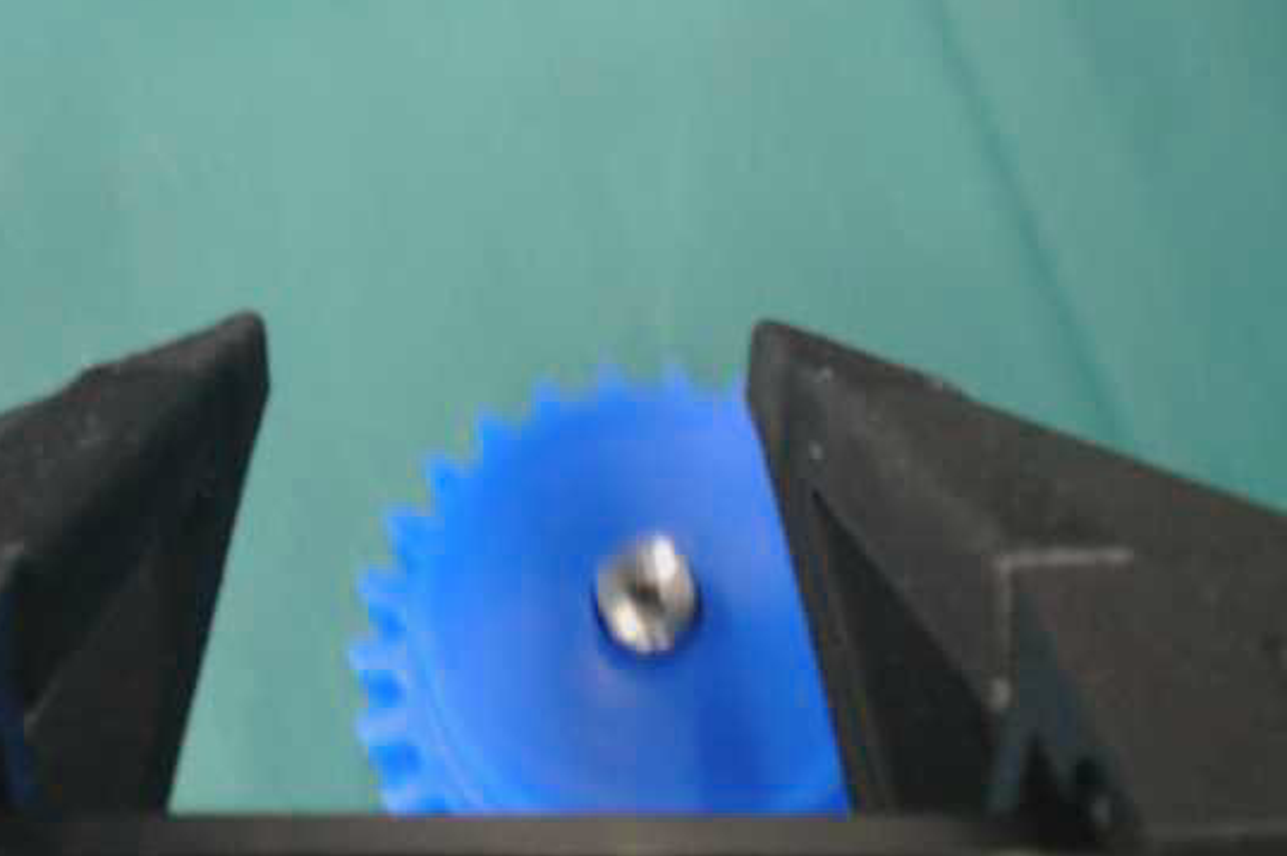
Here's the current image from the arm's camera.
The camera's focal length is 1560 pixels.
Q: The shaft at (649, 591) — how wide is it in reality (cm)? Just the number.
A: 1.3
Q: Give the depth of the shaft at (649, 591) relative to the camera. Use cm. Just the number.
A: 18.7
